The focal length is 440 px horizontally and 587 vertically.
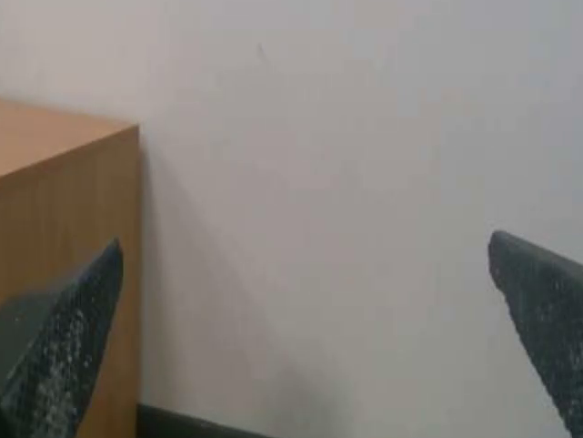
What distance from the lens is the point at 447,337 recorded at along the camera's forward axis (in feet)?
2.36

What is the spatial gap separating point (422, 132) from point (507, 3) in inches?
6.37

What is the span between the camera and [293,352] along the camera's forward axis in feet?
2.47

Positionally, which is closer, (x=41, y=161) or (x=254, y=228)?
(x=41, y=161)

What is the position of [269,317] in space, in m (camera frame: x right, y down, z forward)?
(-0.038, 0.125, 0.744)

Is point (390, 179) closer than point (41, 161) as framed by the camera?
No

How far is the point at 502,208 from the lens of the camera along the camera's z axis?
0.67 meters

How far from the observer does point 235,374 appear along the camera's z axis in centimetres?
77.5

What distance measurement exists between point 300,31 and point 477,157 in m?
0.29

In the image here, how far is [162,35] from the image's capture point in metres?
0.66

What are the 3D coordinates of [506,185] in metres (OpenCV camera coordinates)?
(0.311, -0.036, 0.658)

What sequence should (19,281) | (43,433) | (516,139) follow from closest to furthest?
(43,433), (19,281), (516,139)

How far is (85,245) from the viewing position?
554mm

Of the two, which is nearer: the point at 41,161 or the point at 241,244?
the point at 41,161

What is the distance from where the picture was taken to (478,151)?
2.134ft

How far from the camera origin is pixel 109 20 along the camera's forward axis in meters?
0.66

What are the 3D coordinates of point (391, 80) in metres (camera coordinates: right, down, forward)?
(0.141, -0.147, 0.640)

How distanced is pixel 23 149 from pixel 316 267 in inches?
16.99

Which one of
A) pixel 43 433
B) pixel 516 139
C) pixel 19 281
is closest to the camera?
pixel 43 433

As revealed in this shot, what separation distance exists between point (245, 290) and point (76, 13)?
1.370 ft

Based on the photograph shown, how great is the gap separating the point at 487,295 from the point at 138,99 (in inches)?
23.19

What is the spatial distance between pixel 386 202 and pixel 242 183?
223mm

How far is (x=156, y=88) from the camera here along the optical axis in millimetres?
675
